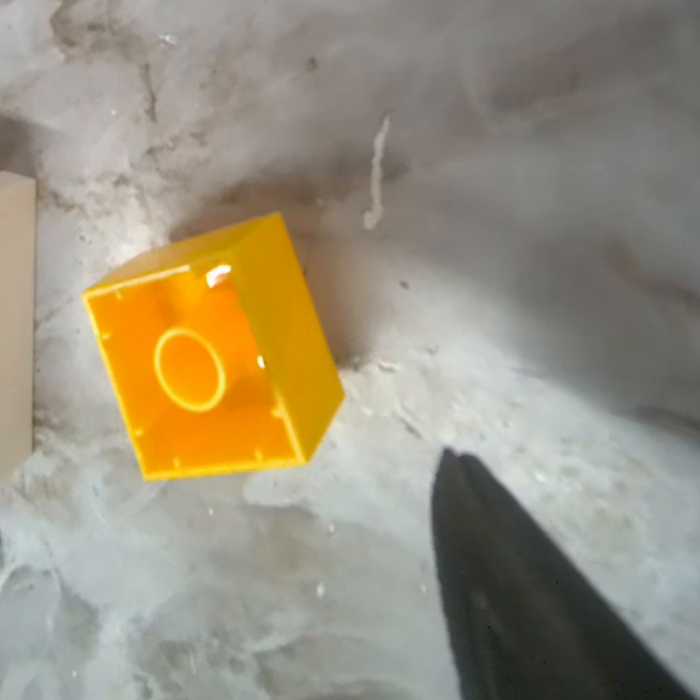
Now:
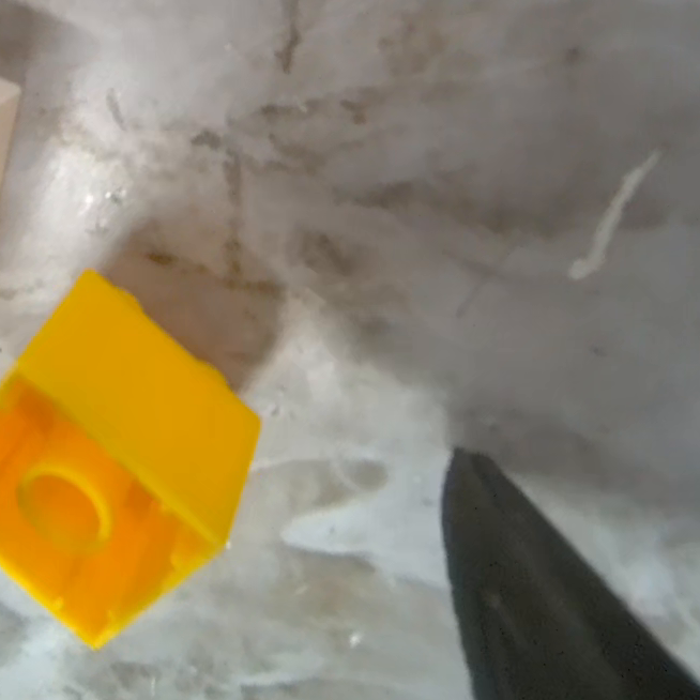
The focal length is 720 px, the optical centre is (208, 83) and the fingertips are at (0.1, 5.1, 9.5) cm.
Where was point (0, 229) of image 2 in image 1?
[37, 279]
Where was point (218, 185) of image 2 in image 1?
[136, 212]
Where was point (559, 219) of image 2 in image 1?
[343, 185]
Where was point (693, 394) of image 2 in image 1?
[482, 306]
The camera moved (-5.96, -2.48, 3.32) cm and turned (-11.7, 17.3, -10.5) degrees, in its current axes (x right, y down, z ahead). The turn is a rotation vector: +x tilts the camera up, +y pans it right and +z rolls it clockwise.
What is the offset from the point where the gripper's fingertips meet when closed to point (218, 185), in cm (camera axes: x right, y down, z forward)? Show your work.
Same point in image 1: (136, 212)
Lens distortion: small
Without the rotation = (136, 212) rotated by (11.7, -17.3, 10.5) degrees = (-105, 30)
Parallax in x = -105 - 218 = -323 px
Pixels from centre = -105 - 208 = -313 px
Depth = (focal length * move right - pixels from centre * move ahead) / parallax = (720 * (-5.96) - (-313) * 3.32) / (-323) = (-4291.2 - (-1039.16)) / (-323) = -3252.04 / (-323) = 10.1 cm
Right of the camera = (x - centre x) * depth / focal length = (218 - 208) * 10.1 / 720 = 0.1 cm
Down from the camera = (y - centre y) * depth / focal length = (185 - 83) * 10.1 / 720 = 1.4 cm
Offset = (right, down, depth) - fingertips = (0.1, 1.4, 10.1) - (0.1, 5.1, 9.5) = (0.0, -3.7, 0.6) cm
Is that point where the fingertips would close? no
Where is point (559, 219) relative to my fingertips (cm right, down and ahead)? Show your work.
Same point in image 1: (343, 185)
Lens distortion: small
Without the rotation = (343, 185) rotated by (11.7, -17.3, 10.5) degrees = (117, 39)
Parallax in x = 117 - 559 = -442 px
Pixels from centre = 117 - 208 = -91 px
Depth = (focal length * move right - pixels from centre * move ahead) / parallax = (720 * (-5.96) - (-91) * 3.32) / (-442) = (-4291.2 - (-302.12)) / (-442) = -3989.08 / (-442) = 9.0 cm
Right of the camera = (x - centre x) * depth / focal length = (559 - 208) * 9.0 / 720 = 4.4 cm
Down from the camera = (y - centre y) * depth / focal length = (219 - 83) * 9.0 / 720 = 1.7 cm
Offset = (right, down, depth) - fingertips = (4.4, 1.7, 9.0) - (0.1, 5.1, 9.5) = (4.3, -3.4, -0.5) cm
Is that point where the fingertips would close? no
